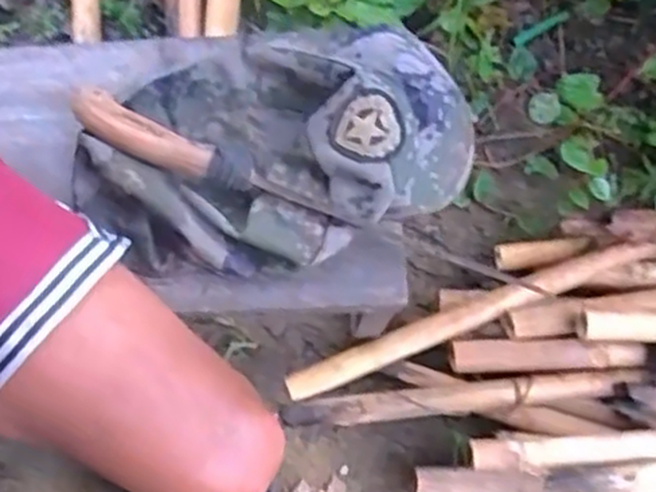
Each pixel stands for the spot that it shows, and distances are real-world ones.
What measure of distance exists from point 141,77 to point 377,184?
0.615 feet

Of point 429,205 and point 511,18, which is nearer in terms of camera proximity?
point 429,205

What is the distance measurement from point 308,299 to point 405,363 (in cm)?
35.6

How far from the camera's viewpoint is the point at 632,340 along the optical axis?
0.850 metres

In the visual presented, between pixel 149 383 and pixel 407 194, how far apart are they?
0.216 metres

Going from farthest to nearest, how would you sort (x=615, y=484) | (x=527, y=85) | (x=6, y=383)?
(x=527, y=85) → (x=615, y=484) → (x=6, y=383)

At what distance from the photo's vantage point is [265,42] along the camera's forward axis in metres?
0.564

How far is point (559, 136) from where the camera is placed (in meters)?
1.021

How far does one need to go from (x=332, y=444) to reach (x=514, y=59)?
50.9 cm

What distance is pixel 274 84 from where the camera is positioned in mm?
570

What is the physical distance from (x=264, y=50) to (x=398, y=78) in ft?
0.307

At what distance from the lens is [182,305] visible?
1.846ft

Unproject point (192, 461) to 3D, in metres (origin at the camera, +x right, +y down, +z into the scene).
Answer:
(-0.080, 0.128, 0.486)

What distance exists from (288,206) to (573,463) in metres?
0.448

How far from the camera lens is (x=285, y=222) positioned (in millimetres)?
551

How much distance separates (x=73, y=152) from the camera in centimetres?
57.6

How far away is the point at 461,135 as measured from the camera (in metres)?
0.593

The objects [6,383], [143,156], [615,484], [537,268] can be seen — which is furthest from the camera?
[537,268]

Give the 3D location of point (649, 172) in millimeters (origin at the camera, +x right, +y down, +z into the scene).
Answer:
(367, -84, 944)

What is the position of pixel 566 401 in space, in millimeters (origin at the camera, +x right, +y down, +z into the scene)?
(254, 165, 879)

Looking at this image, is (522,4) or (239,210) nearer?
(239,210)

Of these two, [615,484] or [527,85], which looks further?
[527,85]

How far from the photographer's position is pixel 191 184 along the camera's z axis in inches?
21.89
